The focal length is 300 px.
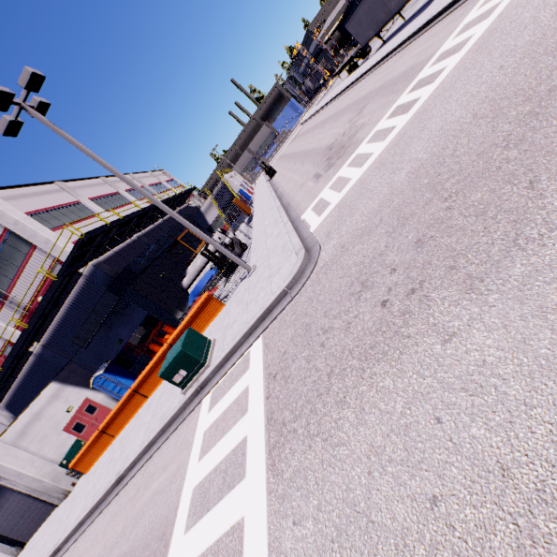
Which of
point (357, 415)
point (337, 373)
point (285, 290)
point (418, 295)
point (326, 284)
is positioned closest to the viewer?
point (357, 415)

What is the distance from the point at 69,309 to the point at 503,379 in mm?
25470

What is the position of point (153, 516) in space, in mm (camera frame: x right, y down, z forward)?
(-2897, 5525, 6922)

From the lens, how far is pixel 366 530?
114 inches

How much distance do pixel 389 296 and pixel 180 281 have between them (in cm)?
2474

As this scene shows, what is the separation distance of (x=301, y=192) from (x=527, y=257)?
13.6m

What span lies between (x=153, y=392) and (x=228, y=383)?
336 inches

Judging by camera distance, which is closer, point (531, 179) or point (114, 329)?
point (531, 179)

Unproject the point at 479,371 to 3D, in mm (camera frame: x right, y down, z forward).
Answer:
(1967, 908, 2947)

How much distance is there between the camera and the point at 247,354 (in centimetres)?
828

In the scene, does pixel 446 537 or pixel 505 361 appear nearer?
pixel 446 537

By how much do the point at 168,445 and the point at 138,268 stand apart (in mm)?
15320

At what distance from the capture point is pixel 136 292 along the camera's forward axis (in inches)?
833

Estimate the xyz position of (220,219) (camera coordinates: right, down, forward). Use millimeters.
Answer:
(-8517, -8604, 43726)

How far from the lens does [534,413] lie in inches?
94.8

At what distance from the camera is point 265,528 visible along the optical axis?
3.96 metres

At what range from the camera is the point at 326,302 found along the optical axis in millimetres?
6363

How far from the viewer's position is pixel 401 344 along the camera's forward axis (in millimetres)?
3977

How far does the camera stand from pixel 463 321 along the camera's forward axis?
3.42 m

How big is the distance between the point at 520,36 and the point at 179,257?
2897cm

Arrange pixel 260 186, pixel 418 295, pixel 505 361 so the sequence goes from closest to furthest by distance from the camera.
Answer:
pixel 505 361 < pixel 418 295 < pixel 260 186

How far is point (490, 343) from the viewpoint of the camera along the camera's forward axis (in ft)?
9.94

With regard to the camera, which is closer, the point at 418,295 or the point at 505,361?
the point at 505,361
